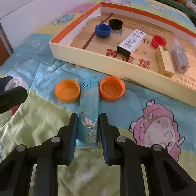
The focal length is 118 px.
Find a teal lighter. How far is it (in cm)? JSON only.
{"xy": [88, 117], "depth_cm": 11.7}
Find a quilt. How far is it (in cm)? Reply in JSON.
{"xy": [158, 117], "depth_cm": 12.2}
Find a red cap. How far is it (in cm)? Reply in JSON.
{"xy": [159, 41], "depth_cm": 19.0}
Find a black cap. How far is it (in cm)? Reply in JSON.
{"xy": [115, 24], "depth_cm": 22.0}
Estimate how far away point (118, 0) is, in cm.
39.8
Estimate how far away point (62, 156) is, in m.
0.068
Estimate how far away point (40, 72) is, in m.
0.168
